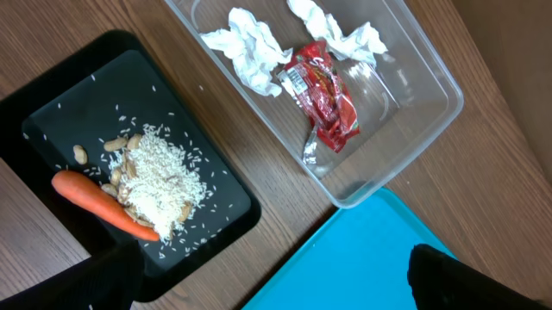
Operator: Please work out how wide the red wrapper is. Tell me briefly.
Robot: Around 0.061 meters across.
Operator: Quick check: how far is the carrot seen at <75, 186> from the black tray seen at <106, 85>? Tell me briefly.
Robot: Estimated: 0.122 meters.
